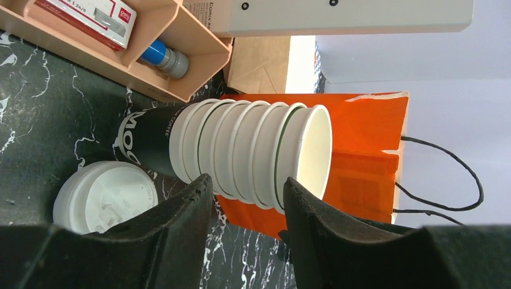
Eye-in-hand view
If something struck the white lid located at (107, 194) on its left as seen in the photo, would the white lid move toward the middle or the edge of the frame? the middle
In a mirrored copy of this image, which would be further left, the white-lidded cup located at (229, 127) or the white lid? the white-lidded cup
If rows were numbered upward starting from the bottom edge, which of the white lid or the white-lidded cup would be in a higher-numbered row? the white-lidded cup
